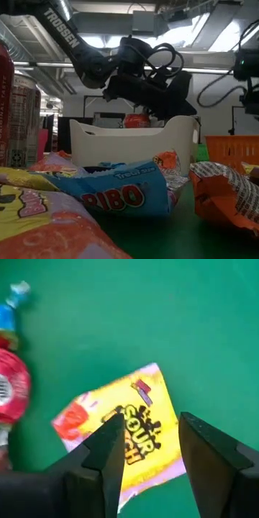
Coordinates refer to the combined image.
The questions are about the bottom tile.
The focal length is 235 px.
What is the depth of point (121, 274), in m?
0.15
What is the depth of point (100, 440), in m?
0.08
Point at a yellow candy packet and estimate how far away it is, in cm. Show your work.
Pixel: (140, 421)
Opposite edges: (100, 387), (158, 485)
Size in pixels = sqrt((158 - 100)^2 + (485 - 387)^2) = 114 px
Real size ≈ 7.9 cm
Depth = focal length * real size / size in pixels = 235 * 7.9 / 114 = 16.3 cm
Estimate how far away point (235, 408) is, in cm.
17.0
